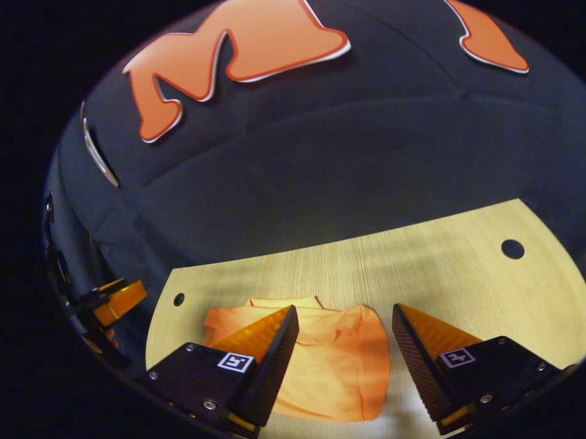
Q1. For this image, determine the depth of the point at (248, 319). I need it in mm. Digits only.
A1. 335

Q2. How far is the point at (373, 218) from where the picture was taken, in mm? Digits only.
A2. 360

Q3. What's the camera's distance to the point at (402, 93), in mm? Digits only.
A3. 183

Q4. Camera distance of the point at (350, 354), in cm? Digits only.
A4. 22.2

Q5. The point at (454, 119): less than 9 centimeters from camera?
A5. no

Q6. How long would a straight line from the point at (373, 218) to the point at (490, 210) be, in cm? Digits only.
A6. 30.3

